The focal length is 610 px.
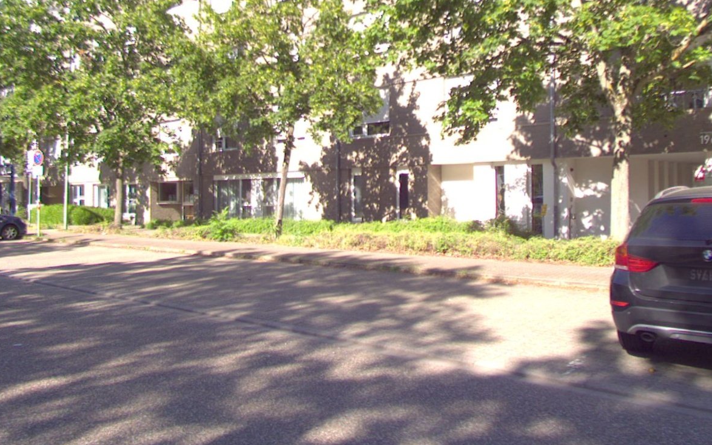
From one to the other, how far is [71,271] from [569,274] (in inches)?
403

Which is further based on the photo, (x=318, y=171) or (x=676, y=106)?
(x=318, y=171)

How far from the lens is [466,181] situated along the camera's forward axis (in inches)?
811

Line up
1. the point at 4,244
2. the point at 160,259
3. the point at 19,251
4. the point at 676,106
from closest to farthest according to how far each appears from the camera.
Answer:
the point at 676,106 < the point at 160,259 < the point at 19,251 < the point at 4,244

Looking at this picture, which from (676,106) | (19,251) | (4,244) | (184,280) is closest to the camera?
(184,280)

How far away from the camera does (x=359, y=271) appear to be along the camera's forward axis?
39.0 ft

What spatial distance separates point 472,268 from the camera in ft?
36.4

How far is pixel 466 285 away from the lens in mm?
9983

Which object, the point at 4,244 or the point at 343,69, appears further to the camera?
the point at 4,244

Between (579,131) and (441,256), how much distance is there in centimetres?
682

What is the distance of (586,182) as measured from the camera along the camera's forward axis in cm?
1801

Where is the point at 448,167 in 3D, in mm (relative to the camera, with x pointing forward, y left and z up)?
(21054, -3248, 1898)

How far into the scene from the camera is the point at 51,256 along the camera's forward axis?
17020mm

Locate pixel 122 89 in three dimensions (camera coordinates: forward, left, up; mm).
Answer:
(20311, 7921, 4378)

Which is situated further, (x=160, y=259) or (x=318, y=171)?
(x=318, y=171)

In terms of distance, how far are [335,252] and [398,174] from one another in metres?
7.55

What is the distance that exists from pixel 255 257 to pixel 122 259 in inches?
153

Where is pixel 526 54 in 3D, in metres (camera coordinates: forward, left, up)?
(13.11, -3.75, 3.59)

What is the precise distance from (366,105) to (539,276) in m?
8.01

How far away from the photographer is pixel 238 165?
2731 centimetres

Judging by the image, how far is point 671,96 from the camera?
1334 centimetres

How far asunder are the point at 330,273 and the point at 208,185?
1838 cm

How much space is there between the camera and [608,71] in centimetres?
1324
